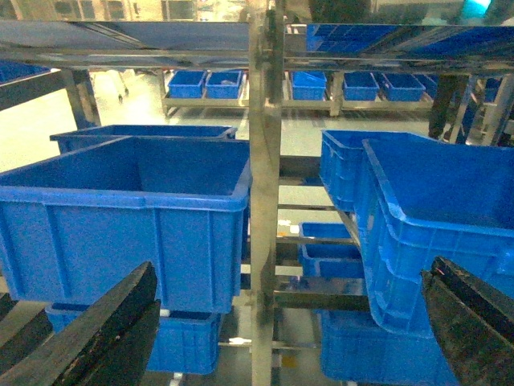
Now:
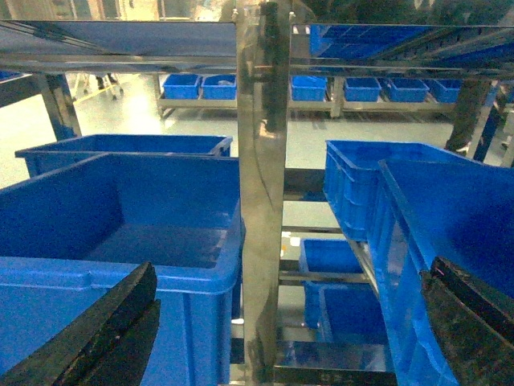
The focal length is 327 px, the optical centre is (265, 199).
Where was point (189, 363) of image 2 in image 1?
[212, 270]
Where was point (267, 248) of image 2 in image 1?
[269, 186]
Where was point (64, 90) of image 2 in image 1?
[87, 85]
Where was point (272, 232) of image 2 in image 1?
[273, 173]
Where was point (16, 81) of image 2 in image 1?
[45, 76]
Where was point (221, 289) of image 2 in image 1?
[236, 208]
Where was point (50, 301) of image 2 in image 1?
[115, 219]
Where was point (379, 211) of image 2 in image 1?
[362, 181]
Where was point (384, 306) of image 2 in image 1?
[362, 251]
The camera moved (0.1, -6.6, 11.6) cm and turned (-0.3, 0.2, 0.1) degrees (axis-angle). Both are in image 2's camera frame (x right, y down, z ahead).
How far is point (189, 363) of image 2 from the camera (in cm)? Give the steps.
Match in image 1: (212, 270)
Lens distortion: small
Without the rotation = (212, 270) rotated by (0.3, -0.2, -0.1) degrees = (211, 268)
Shift in y = 268 − 363 = -95 px
Pixels from centre = 268 − 199 = 69 px
Depth = (focal length × move down − pixels from centre × move ahead) / shift = (327 × (-6.6) − 69 × 11.6) / (-95) = (-2158.2 − 800.4) / (-95) = -2958.6 / (-95) = 31.1 cm
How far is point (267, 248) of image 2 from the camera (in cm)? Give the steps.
Match in image 1: (269, 186)
Lens distortion: small
Without the rotation = (269, 186) rotated by (0.3, -0.2, -0.1) degrees = (268, 184)
Shift in y = 184 − 248 = -64 px
Pixels from centre = 184 − 199 = -15 px
Depth = (focal length × move down − pixels from centre × move ahead) / shift = (327 × (-6.6) − (-15) × 11.6) / (-64) = (-2158.2 − (-174)) / (-64) = -1984.2 / (-64) = 31.0 cm
